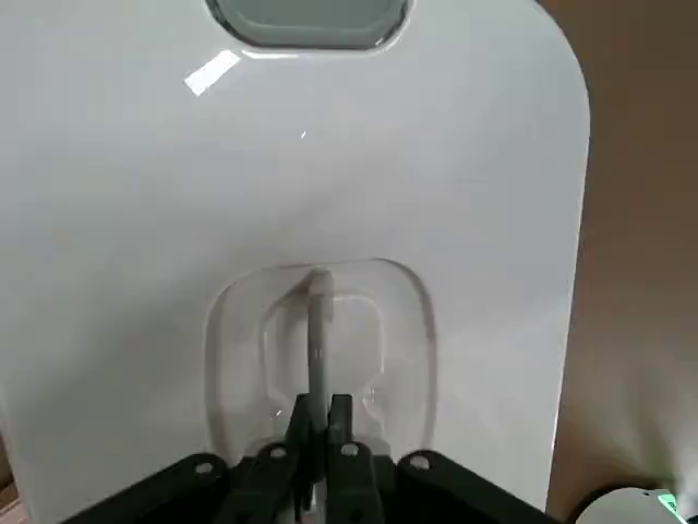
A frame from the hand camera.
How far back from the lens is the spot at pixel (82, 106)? I'd say 136 mm.
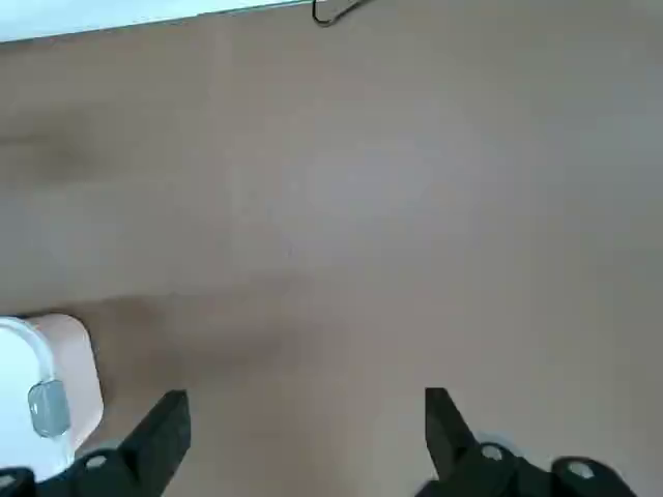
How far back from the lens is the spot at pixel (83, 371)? I'd say 593 mm.
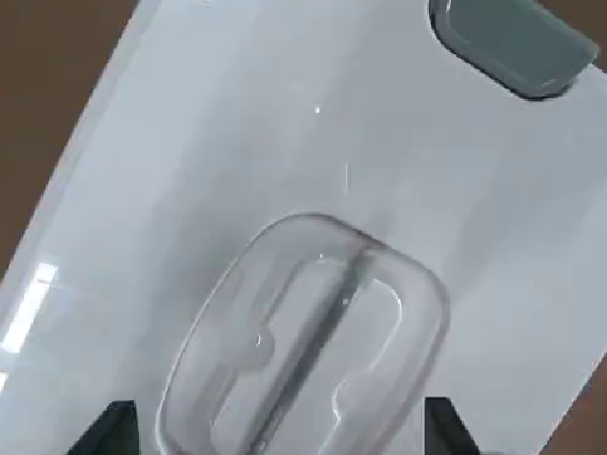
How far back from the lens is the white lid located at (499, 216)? I'd say 189 mm.
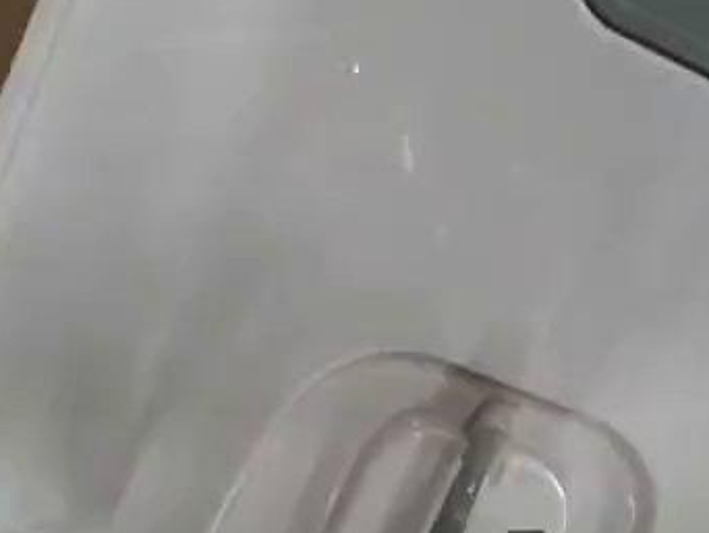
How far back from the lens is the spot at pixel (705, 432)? I'd say 177 mm.
